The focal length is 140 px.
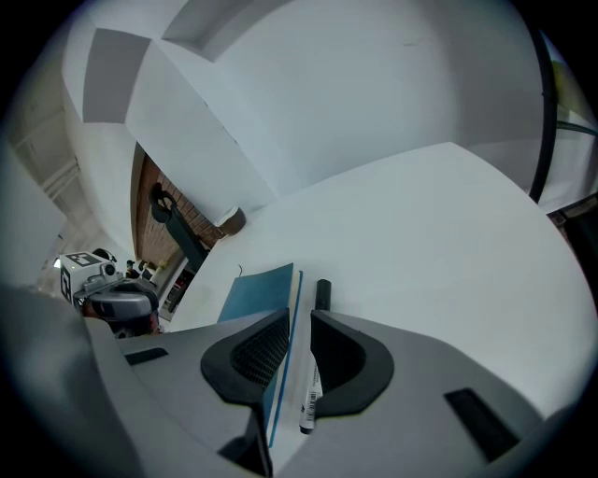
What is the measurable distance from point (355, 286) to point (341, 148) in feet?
1.604

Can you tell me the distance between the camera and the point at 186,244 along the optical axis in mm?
594

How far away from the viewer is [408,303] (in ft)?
0.328

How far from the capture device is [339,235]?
0.203 metres

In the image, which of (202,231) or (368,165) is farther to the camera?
(202,231)

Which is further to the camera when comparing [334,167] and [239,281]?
[334,167]

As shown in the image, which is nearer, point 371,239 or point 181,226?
point 371,239

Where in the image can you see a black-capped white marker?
(312, 382)

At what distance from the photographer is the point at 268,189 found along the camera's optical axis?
425mm

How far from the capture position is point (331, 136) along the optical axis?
41.7 centimetres

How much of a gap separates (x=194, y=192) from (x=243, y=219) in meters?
0.276

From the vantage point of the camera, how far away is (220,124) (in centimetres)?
28.6

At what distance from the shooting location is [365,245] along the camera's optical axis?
0.167m

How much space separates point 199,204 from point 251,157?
0.356 m

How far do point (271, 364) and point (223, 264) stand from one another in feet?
1.092

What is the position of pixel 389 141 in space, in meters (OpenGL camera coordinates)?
(0.305, 0.341, -0.381)

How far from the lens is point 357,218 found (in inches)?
8.09

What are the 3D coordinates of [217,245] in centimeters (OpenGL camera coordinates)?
(-31.5, -1.9, -48.6)
